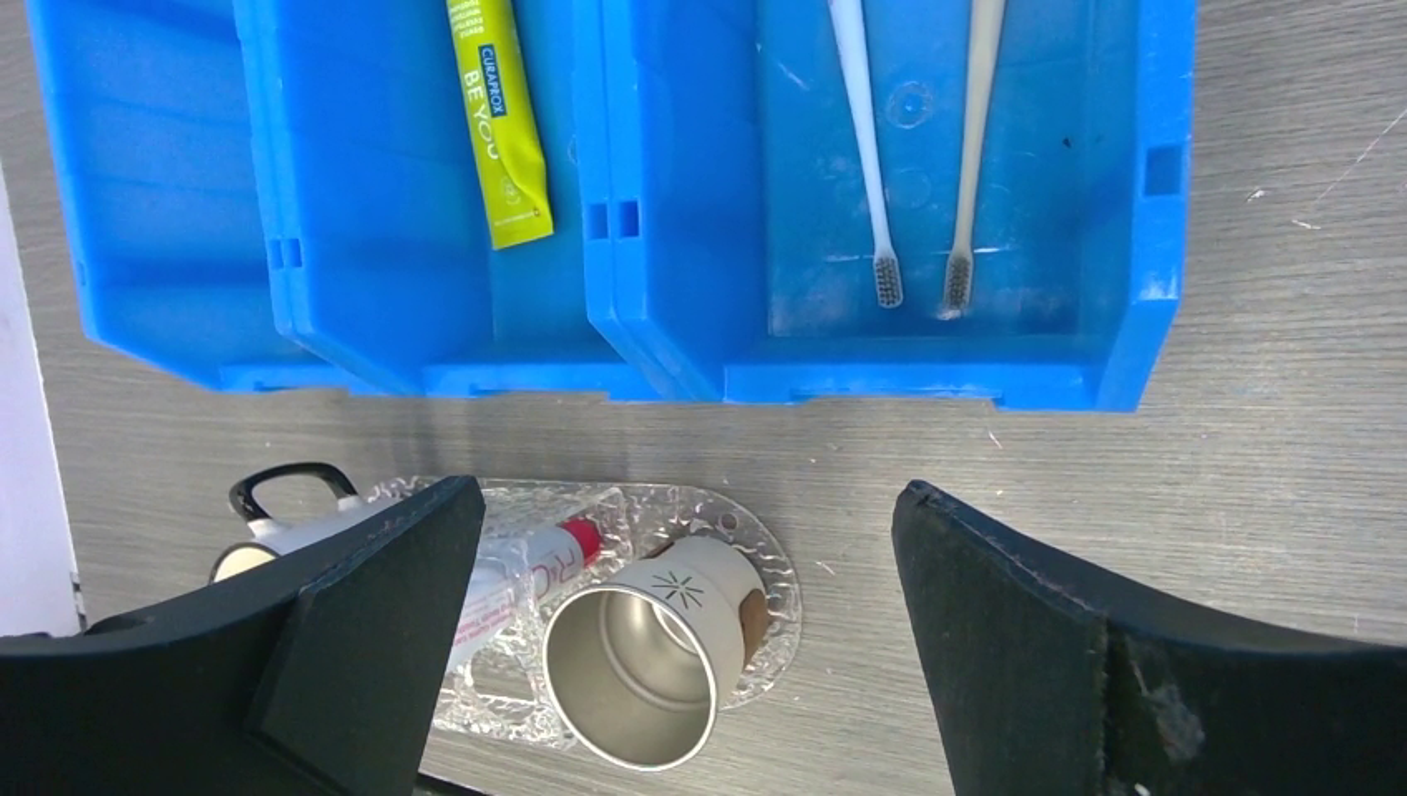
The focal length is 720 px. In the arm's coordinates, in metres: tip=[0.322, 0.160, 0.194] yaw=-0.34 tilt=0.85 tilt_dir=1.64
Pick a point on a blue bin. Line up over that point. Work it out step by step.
Blue bin: at (730, 289)
Where the gripper would land: (859, 404)
Offset right in the image ≈ -0.041 m
Offset up in the image ≈ 0.048 m
Image right, in the arm's axes = (cos(yaw), sin(yaw)) = (cos(-0.34), sin(-0.34)) = (0.943, -0.333)
Image up, in the arm's axes = (-sin(yaw), cos(yaw)) = (0.333, 0.943)
Move = offset right × image right + offset up × image up = -0.041 × (0.943, -0.333) + 0.048 × (0.333, 0.943) = (-0.023, 0.059) m
Target = tip + move = (0.322, 0.160) + (-0.023, 0.059) = (0.299, 0.219) m
Length of the move = √((-0.023)² + 0.059²) = 0.063 m
Lined up to begin with (within 0.02 m)? 0.063 ≥ 0.02, so no
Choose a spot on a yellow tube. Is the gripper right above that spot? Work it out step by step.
Yellow tube: at (510, 161)
Where the gripper would land: (859, 404)
Offset right in the image ≈ -0.160 m
Offset up in the image ≈ 0.111 m
Image right, in the arm's axes = (cos(yaw), sin(yaw)) = (cos(-0.34), sin(-0.34)) = (0.943, -0.333)
Image up, in the arm's axes = (-sin(yaw), cos(yaw)) = (0.333, 0.943)
Move = offset right × image right + offset up × image up = -0.160 × (0.943, -0.333) + 0.111 × (0.333, 0.943) = (-0.114, 0.158) m
Target = tip + move = (0.322, 0.160) + (-0.114, 0.158) = (0.208, 0.318) m
Length of the move = √((-0.114)² + 0.158²) = 0.195 m
Lined up (within 0.02 m)? 0.195 ≥ 0.02, so no
